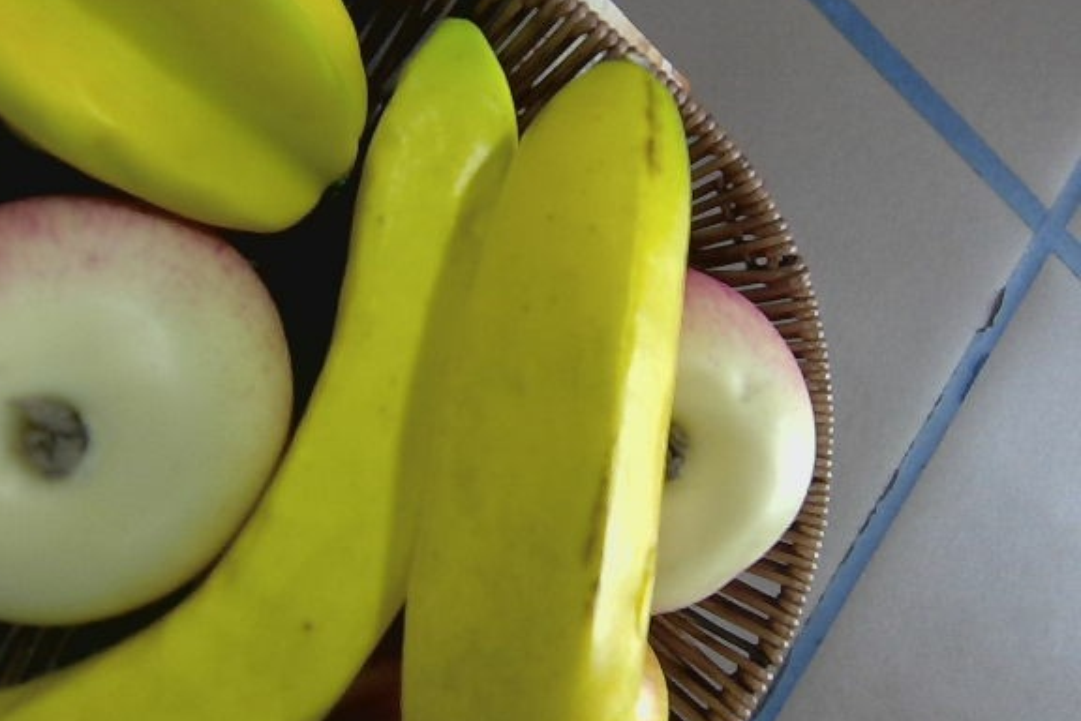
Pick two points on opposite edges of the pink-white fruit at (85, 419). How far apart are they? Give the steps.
Actual span: about 7.4 cm
Endpoints: (85, 198), (85, 620)
Span in the image = 620 - 198 = 422 px
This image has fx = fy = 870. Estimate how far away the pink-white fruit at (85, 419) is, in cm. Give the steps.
Distance = focal length * actual span / span in the image = 870 * 7.4 / 422 = 15.3 cm
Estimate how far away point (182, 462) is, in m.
0.148
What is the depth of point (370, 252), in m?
0.169
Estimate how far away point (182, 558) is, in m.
0.153
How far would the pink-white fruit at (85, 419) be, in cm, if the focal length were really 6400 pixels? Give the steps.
Distance = focal length * actual span / span in the image = 6400 * 7.4 / 422 = 112.2 cm
